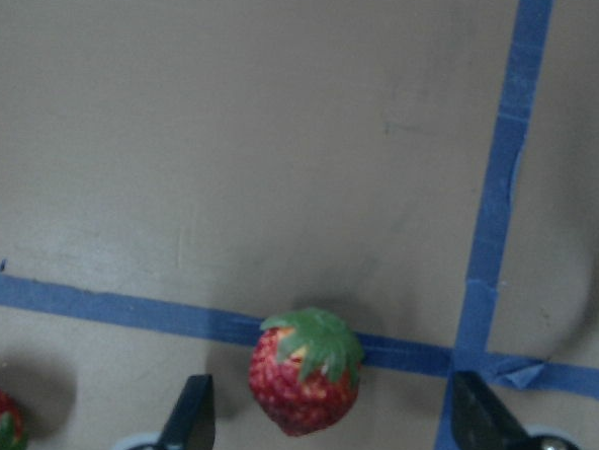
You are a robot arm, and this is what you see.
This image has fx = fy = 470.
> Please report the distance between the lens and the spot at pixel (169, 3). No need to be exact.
5 in.
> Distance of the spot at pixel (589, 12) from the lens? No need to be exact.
5 in.
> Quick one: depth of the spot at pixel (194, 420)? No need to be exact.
5 in.
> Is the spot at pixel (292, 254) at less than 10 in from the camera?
Yes.
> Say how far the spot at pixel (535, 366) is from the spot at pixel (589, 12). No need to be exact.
4 in.
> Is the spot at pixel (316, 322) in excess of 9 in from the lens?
No.
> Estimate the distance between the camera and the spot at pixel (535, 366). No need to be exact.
6 in.
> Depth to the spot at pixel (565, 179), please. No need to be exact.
6 in.
